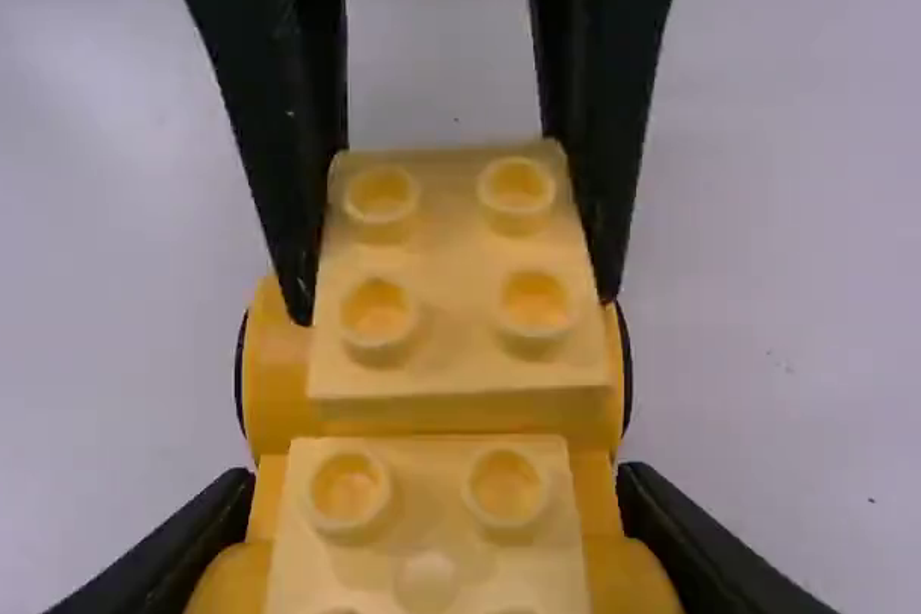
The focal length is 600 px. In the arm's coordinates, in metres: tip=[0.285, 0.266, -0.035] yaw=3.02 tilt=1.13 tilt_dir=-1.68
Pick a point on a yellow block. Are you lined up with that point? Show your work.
Yellow block: pixel (444, 537)
Spot straight below the gripper: (442, 500)
Error right in the image: about 0.001 m
Error up in the image: about -0.015 m
Image right, in the arm's axes = (cos(yaw), sin(yaw)) = (cos(3.02), sin(3.02)) = (-0.993, 0.121)
Image up, in the arm's axes = (-sin(yaw), cos(yaw)) = (-0.121, -0.993)
Move = error right * image right + error up * image up = 0.001 * (-0.993, 0.121) + (-0.015) * (-0.121, -0.993) = (0.001, 0.015) m
Target = tip + move = (0.285, 0.266) + (0.001, 0.015) = (0.286, 0.281) m
Distance to move = sqrt(0.001^2 + 0.015^2) = 0.015 m
Lined up (within 0.02 m)? 0.015 < 0.02, so yes
